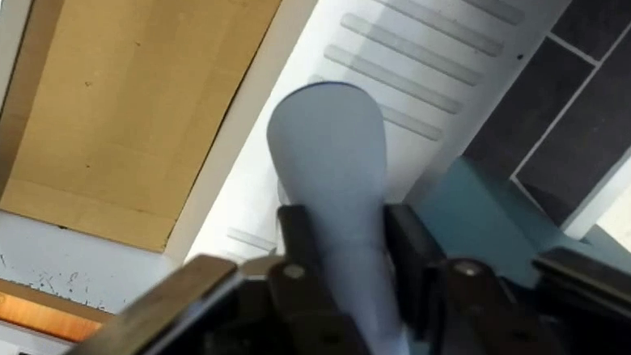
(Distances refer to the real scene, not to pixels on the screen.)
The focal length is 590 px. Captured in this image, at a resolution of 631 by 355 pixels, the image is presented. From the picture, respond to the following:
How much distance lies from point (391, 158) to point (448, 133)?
35mm

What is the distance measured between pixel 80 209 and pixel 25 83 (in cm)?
11.0

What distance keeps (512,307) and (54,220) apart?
1.363 ft

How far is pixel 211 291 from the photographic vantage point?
11.6 cm

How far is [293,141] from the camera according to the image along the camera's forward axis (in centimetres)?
18.3

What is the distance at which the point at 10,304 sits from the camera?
37.9 centimetres

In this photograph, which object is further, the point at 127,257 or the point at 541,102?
the point at 127,257

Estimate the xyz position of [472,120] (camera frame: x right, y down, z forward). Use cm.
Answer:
(8.7, -3.2, 34.7)

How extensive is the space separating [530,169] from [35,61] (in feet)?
1.023

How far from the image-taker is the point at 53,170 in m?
0.428

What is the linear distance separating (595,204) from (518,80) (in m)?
0.098

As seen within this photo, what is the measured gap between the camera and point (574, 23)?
30.8 centimetres

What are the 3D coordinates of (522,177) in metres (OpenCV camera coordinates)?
(0.099, 0.000, 0.301)

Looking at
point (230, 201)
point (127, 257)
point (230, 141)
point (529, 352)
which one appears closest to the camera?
point (529, 352)

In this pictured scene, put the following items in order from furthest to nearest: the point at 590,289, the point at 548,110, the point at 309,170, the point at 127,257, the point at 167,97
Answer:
the point at 127,257
the point at 167,97
the point at 548,110
the point at 309,170
the point at 590,289

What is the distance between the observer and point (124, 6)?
0.380m

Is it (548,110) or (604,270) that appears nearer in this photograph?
(604,270)

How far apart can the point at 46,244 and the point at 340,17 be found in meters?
0.281

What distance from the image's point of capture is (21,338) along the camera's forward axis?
0.380m

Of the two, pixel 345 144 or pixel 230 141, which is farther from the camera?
pixel 230 141

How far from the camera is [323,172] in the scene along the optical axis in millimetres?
174

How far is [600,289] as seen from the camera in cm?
12.3

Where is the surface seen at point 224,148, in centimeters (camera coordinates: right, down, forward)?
(-6.2, -2.0, 40.0)
